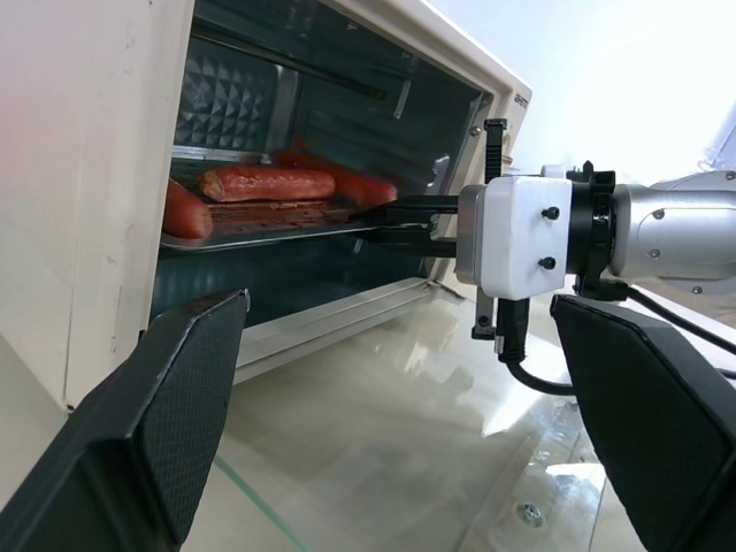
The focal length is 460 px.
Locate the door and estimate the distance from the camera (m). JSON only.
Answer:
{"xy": [438, 447], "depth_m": 0.251}

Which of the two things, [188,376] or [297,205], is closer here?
[188,376]

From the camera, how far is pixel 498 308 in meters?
0.20

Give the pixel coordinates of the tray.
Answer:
(275, 223)

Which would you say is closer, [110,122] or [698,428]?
[698,428]

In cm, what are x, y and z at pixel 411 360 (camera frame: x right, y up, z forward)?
(3.1, -5.9, 32.5)

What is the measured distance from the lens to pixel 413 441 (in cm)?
25.0

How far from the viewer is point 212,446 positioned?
7.8cm

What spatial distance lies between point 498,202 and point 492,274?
1.12 inches

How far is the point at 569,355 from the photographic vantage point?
95mm

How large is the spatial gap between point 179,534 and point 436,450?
202 mm

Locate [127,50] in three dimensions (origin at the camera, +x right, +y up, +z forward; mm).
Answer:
(-66, 63, 123)

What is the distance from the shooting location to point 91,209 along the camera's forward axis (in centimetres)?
14.5

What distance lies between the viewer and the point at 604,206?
0.21 m

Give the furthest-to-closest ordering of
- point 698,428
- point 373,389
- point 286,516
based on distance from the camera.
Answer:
point 373,389 > point 286,516 > point 698,428

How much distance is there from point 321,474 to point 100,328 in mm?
117

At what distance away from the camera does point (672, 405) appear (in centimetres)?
6.5

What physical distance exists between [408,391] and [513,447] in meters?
0.07

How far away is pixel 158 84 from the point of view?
12.6 cm
